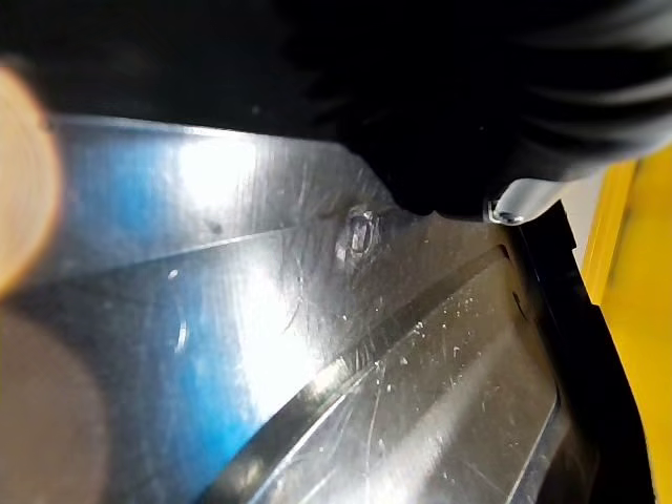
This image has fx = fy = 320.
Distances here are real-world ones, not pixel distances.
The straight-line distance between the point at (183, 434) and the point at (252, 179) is 0.07 m.
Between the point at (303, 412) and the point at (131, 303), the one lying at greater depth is the point at (303, 412).
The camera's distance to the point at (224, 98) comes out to 0.08 m.
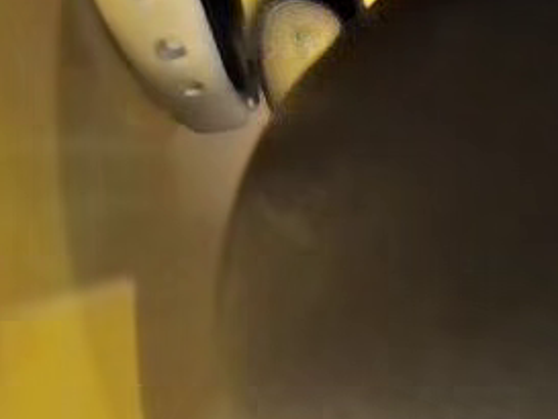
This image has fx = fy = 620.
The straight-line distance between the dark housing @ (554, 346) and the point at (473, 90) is 0.03 m.
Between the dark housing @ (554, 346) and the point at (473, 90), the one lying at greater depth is the point at (473, 90).
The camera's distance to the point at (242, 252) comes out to 0.11 m.
